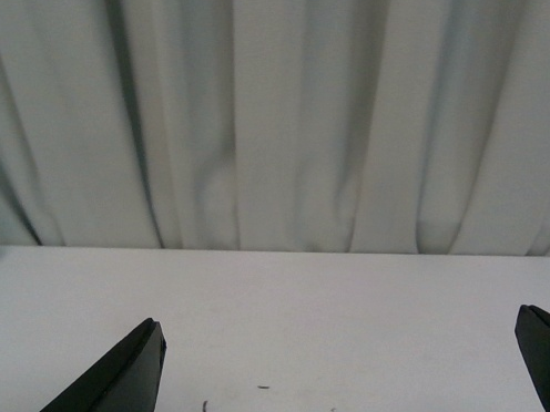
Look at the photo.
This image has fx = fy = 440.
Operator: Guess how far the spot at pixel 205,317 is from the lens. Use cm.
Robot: About 49 cm
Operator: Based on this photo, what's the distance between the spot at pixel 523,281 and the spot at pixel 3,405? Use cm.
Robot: About 57 cm
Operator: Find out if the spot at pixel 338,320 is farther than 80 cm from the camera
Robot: No
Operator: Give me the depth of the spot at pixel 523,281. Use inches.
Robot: About 21 in
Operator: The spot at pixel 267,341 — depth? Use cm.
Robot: About 45 cm
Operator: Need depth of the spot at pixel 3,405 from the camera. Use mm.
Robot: About 394 mm
